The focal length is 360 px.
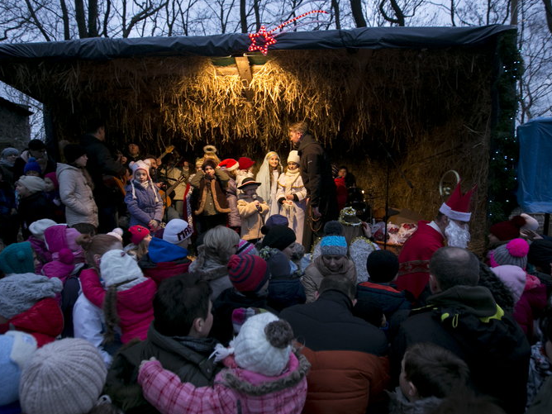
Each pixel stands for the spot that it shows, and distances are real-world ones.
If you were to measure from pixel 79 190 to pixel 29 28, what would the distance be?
14162mm

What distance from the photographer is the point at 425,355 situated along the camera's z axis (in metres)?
1.47

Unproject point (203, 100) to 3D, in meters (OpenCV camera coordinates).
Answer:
(-1.35, -1.99, 6.73)

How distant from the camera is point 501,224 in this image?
156 inches

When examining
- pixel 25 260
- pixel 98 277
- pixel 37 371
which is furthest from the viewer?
pixel 25 260

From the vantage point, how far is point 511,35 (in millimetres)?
4654

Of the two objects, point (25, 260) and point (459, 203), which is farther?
point (459, 203)

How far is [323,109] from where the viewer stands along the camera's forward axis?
7.06 m

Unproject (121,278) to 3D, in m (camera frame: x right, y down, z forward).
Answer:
(-0.95, 0.44, 2.21)

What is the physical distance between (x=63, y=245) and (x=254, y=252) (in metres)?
1.61

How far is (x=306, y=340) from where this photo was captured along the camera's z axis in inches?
72.1

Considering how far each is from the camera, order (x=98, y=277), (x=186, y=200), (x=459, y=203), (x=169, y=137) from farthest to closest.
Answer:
1. (x=169, y=137)
2. (x=186, y=200)
3. (x=459, y=203)
4. (x=98, y=277)

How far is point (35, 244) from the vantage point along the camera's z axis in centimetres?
339

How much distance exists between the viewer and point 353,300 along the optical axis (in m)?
2.38

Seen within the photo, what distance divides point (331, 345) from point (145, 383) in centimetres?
88

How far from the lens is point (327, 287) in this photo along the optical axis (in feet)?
7.22

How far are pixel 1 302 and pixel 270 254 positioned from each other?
177cm

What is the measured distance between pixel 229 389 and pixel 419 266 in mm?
2458

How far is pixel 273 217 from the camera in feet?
14.8

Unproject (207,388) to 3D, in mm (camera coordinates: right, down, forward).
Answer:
(-282, 740, 1470)

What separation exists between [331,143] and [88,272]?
745cm

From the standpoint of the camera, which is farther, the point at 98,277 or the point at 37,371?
the point at 98,277
